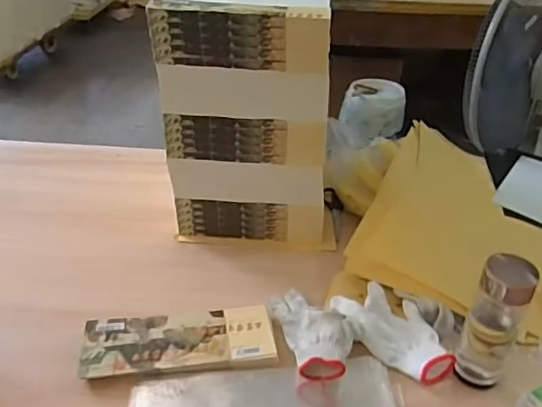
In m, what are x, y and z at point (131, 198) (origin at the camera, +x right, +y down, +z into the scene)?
(-0.298, -0.010, 1.184)

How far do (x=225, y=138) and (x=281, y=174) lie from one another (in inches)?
4.42

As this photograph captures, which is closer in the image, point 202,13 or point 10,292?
point 202,13

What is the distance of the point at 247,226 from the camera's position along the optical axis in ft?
3.23

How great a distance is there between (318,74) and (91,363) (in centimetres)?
52.3

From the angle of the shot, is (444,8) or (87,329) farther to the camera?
(444,8)

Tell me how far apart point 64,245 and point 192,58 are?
18.23 inches

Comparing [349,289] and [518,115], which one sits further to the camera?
[518,115]

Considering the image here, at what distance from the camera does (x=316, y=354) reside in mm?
761

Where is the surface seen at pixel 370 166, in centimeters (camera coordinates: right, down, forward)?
(19.3, -7.2, 107.5)

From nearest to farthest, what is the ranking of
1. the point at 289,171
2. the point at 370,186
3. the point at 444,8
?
the point at 289,171, the point at 370,186, the point at 444,8

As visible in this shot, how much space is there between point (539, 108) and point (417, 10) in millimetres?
1131

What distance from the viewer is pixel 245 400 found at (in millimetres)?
736

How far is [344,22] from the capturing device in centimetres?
238.1

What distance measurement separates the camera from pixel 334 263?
3.049 ft

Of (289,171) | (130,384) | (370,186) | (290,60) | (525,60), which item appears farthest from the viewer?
(525,60)

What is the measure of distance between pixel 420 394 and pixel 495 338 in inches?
4.90

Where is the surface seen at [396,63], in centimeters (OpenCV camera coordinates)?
(60.7, -67.8, 269.3)

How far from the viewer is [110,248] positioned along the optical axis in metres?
1.04

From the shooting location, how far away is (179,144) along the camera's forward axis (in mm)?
899

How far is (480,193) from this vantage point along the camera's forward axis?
3.341ft

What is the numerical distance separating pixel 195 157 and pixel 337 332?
0.36 m

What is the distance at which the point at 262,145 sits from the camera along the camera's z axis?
89.1 centimetres
